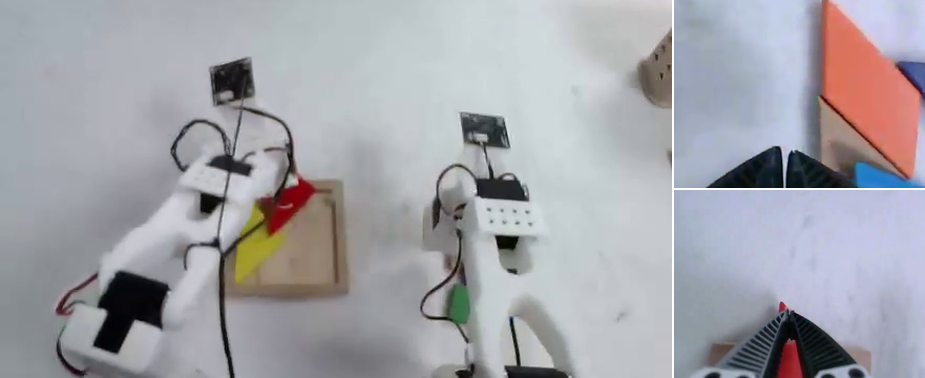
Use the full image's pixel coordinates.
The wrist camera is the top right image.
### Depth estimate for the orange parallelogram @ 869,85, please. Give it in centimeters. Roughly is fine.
13 cm

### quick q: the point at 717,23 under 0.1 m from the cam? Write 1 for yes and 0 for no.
0

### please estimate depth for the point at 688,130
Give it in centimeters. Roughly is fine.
15 cm

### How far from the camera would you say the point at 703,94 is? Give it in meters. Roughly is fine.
0.14 m

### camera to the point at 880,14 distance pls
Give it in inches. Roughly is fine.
5 in

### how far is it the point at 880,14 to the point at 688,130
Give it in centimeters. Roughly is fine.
9 cm

